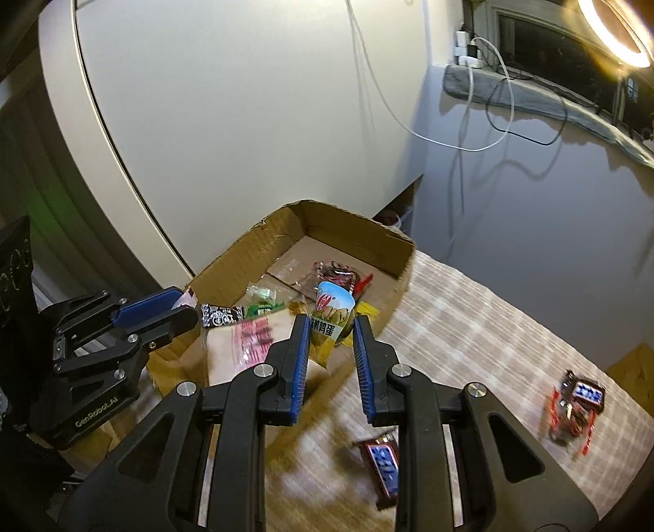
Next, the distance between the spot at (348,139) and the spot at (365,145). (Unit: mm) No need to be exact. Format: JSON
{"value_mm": 50}

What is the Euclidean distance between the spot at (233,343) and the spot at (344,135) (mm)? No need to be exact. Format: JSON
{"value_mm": 341}

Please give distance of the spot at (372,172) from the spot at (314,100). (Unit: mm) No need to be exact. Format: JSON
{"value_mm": 213}

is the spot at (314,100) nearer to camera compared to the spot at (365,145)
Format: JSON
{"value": true}

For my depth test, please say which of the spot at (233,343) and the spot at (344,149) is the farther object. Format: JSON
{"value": "spot at (344,149)"}

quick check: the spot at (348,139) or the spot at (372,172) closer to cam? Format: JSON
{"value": "spot at (348,139)"}

